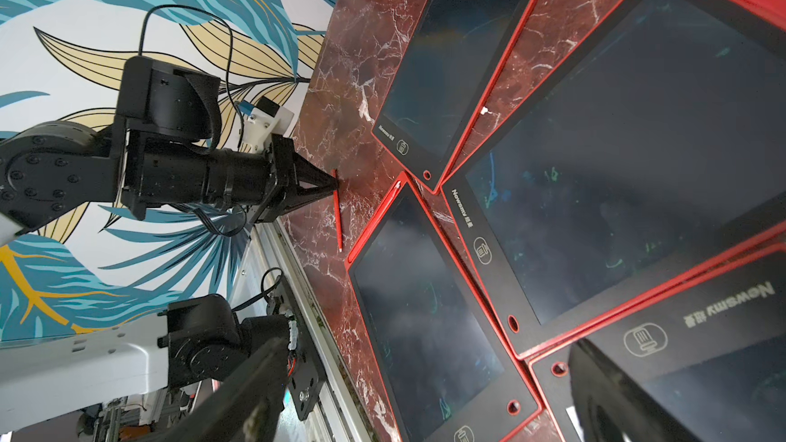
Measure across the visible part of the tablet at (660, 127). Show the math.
True size ≈ 14.7 cm
Endpoints: (605, 17), (726, 257)
Apparent size = √((726 − 605)² + (257 − 17)²) = 269 px
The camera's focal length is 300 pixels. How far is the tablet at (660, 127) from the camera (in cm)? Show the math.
Depth = focal length × true size ÷ apparent size = 300 × 14.7 ÷ 269 = 16.4 cm
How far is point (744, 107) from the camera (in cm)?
14.8
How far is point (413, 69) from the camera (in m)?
0.34
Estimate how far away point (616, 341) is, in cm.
16.9
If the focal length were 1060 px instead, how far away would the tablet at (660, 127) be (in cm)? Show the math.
Depth = focal length × true size ÷ apparent size = 1060 × 14.7 ÷ 269 = 57.9 cm
